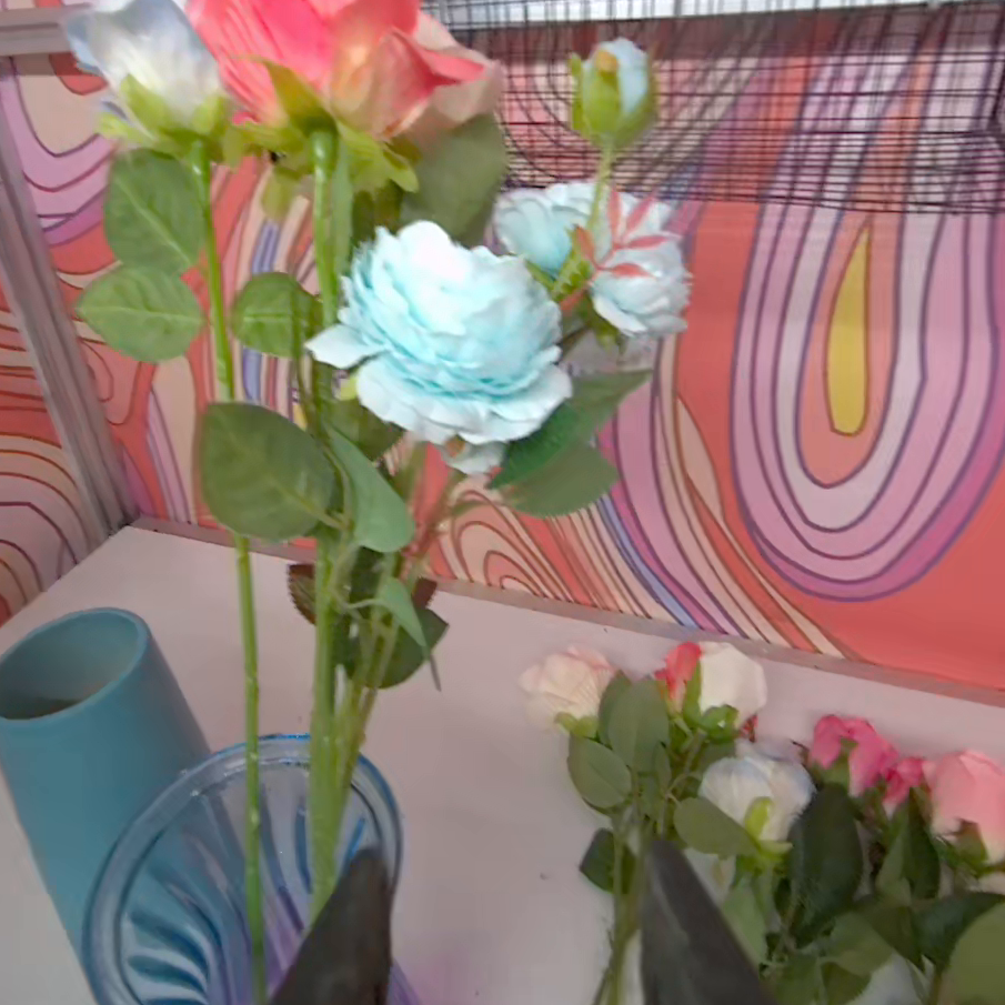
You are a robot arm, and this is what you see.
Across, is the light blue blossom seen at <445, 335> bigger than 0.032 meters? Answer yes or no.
yes
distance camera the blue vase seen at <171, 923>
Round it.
about 0.26 meters
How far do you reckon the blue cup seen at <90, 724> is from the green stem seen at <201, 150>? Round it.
about 0.22 meters
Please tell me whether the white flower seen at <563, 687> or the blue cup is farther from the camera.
the white flower
